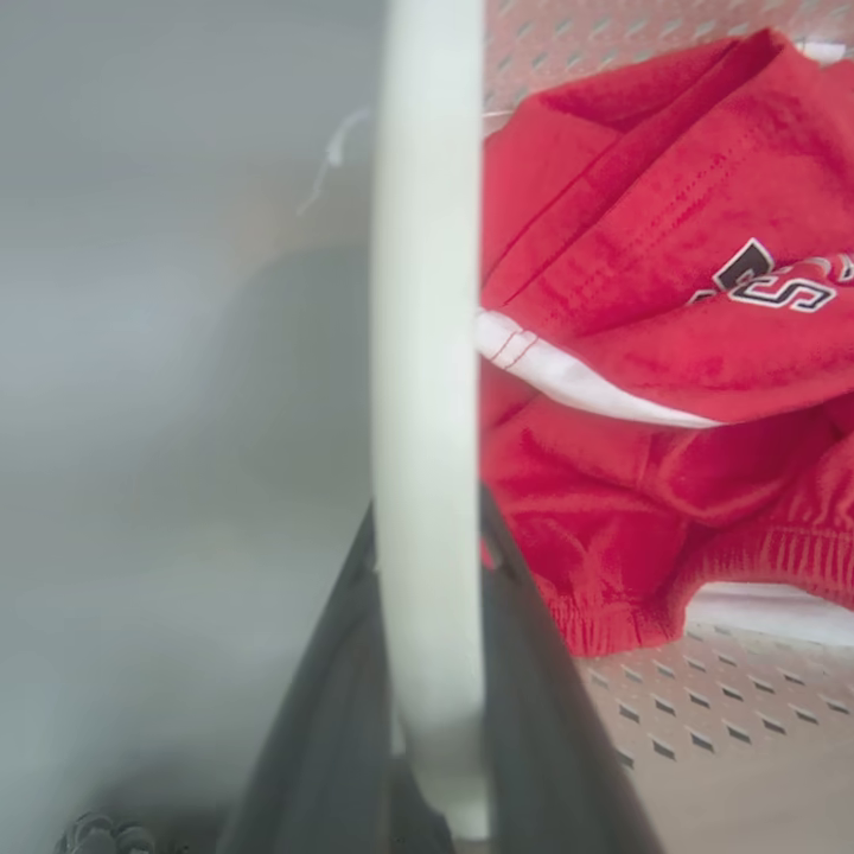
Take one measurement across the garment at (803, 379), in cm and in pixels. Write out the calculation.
Real span ≈ 15.1 cm
Endpoints: (793, 585), (819, 67)
Apparent span = √((819 - 793)² + (585 - 67)²) = 519 px
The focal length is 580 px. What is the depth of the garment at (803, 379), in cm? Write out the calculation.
Depth = focal length × real span / apparent span = 580 × 15.1 / 519 = 16.9 cm
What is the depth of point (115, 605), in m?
0.205
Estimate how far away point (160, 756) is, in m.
0.219
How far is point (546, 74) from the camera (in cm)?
18.3
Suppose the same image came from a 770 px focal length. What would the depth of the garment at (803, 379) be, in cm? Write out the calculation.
Depth = focal length × real span / apparent span = 770 × 15.1 / 519 = 22.4 cm
